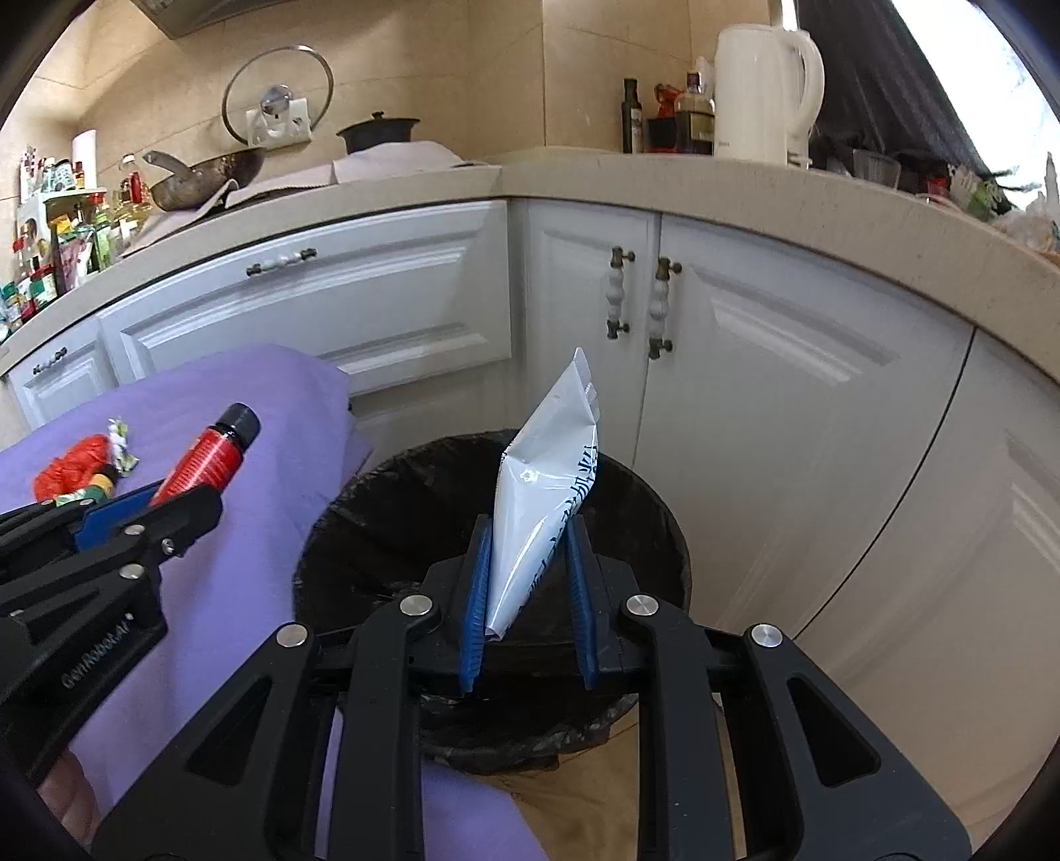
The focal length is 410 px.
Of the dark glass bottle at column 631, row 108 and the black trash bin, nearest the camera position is the black trash bin.
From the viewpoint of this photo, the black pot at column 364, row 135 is 684 millimetres away.
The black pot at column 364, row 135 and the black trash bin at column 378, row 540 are 866 millimetres apart.
